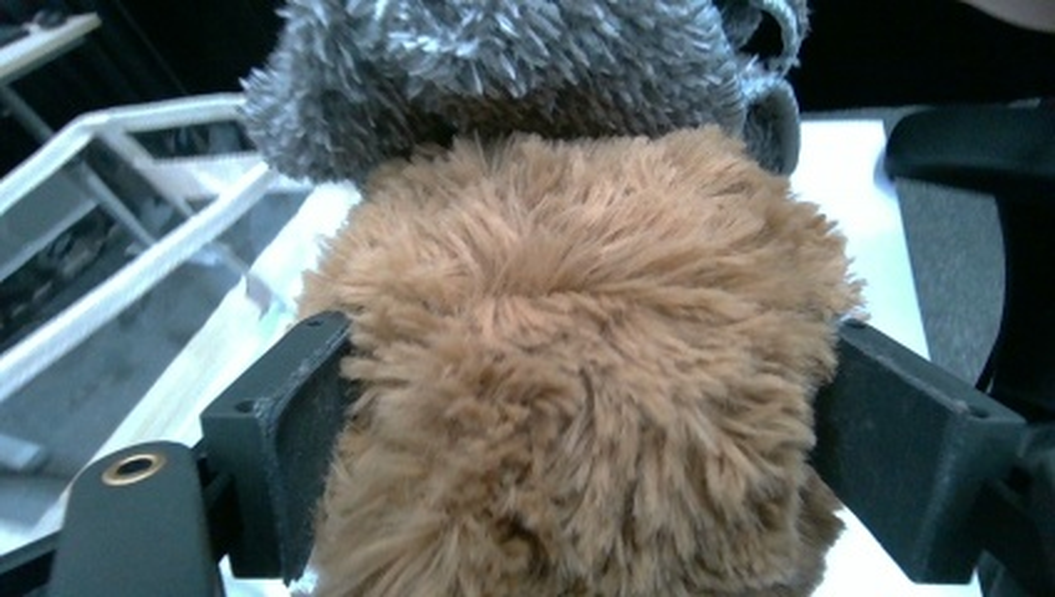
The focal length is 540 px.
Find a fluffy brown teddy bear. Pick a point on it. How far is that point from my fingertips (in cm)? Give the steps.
Where the fingertips would meet: pixel (573, 334), depth ≈ 11.4 cm
Fluffy brown teddy bear: pixel (590, 289), depth ≈ 8.1 cm
Forward = object depth − fingertip depth = 8.1 − 11.4 = -3.3 cm
Right of the fingertips ≈ 0.0 cm
Down from the fingertips ≈ -0.9 cm
Distance = √(forward² + right² + down²) = √((-3.3)² + 0.0² + (-0.9)²) = 3.4 cm
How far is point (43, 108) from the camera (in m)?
1.652
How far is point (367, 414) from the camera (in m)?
0.081
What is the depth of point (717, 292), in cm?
7.9
